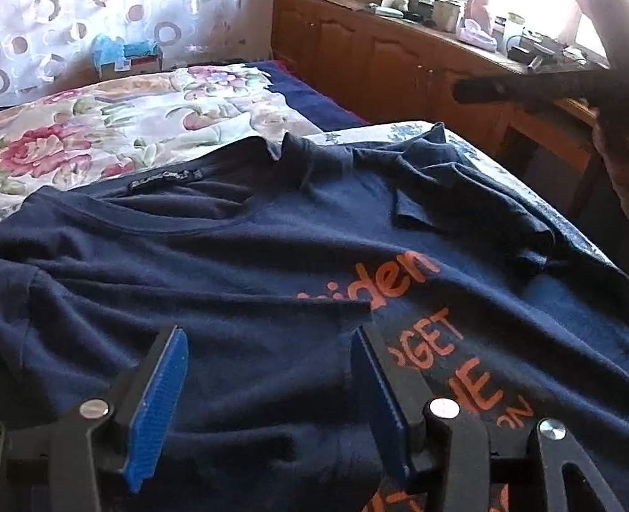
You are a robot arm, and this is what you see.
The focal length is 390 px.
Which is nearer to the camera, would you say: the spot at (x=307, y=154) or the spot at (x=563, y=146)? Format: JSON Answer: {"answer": "spot at (x=307, y=154)"}
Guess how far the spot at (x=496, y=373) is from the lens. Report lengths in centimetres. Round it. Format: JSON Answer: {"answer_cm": 20}
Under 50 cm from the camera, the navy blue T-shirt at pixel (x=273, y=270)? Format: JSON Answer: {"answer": true}
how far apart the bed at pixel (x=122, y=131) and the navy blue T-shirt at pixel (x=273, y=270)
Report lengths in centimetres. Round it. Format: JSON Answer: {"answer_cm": 86}
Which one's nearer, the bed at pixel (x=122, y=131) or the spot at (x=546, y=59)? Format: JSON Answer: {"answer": "bed at pixel (x=122, y=131)"}
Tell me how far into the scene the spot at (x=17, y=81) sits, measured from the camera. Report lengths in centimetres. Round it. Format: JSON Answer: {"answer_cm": 128}
